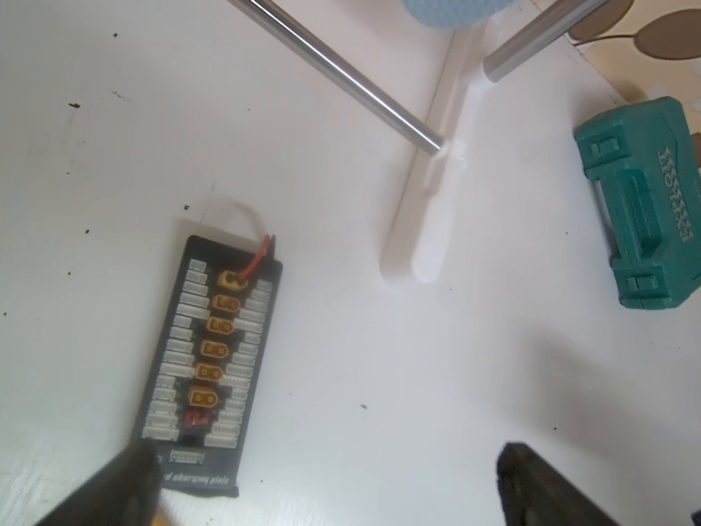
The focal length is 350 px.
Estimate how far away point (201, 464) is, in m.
0.22
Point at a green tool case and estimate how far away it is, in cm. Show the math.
Location: (634, 144)
Endpoints: (624, 106), (679, 304)
Apparent size = √((679 - 624)² + (304 - 106)²) = 205 px
Real size ≈ 24.0 cm
Distance from the camera = focal length × real size / apparent size = 350 × 24.0 / 205 = 41.0 cm
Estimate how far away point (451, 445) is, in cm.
32.5
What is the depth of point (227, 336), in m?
0.23
